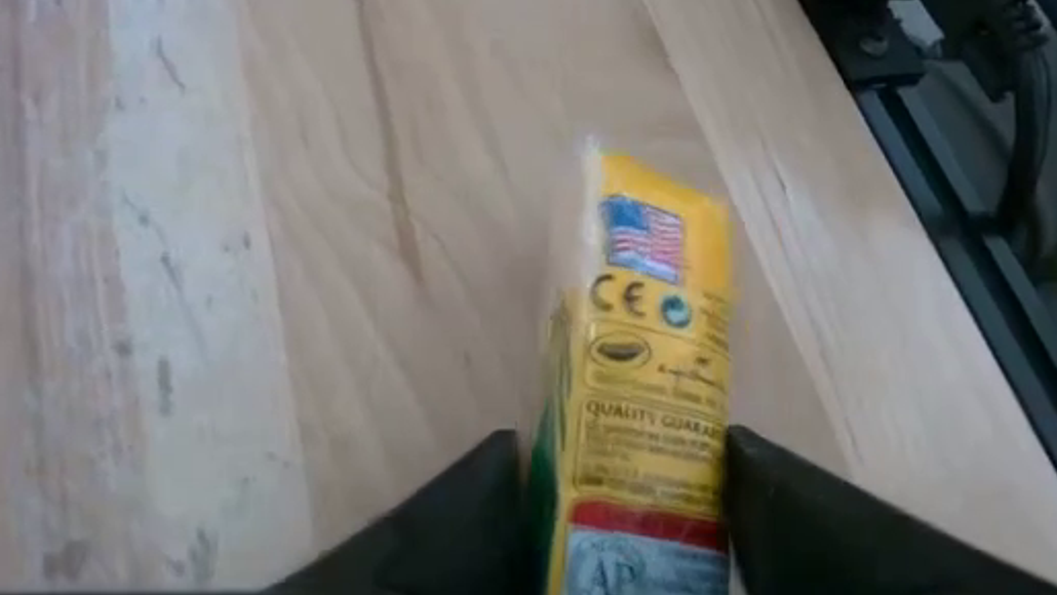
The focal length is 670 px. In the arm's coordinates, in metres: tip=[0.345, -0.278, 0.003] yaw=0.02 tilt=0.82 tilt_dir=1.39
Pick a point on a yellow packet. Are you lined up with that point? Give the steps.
Yellow packet: at (641, 403)
Where the gripper would land if lowered vertically: (614, 452)
Gap right in the picture ≈ -0.001 m
Gap up in the picture ≈ 0.002 m
Picture right, in the arm's axes = (cos(yaw), sin(yaw)) = (cos(0.02), sin(0.02)) = (1.000, 0.020)
Picture up, in the arm's axes = (-sin(yaw), cos(yaw)) = (-0.020, 1.000)
Move = gap right · picture right + gap up · picture up = -0.001 · (1.000, 0.020) + 0.002 · (-0.020, 1.000) = (-0.001, 0.002) m
Goal = tip + move = (0.345, -0.278) + (-0.001, 0.002) = (0.344, -0.276) m
Distance to move = √((-0.001)² + 0.002²) = 0.002 m
Lined up (within 0.02 m)? 0.002 < 0.02, so yes
